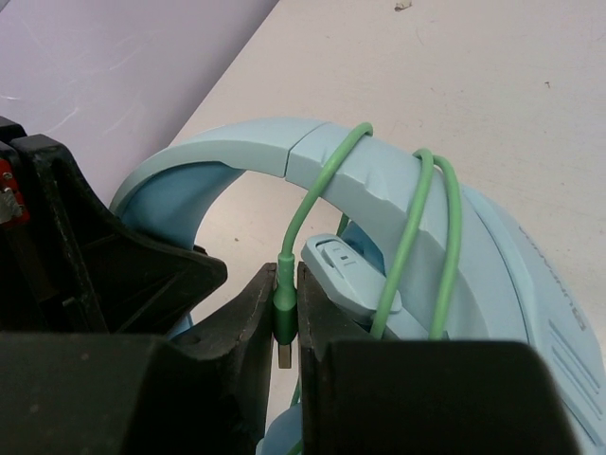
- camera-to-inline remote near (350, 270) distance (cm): 12.4
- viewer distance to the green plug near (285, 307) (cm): 12.1
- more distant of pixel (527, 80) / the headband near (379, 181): pixel (527, 80)
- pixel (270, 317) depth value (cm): 11.9
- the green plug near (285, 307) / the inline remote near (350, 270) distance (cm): 2.5
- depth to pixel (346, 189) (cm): 11.6
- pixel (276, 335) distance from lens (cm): 12.5
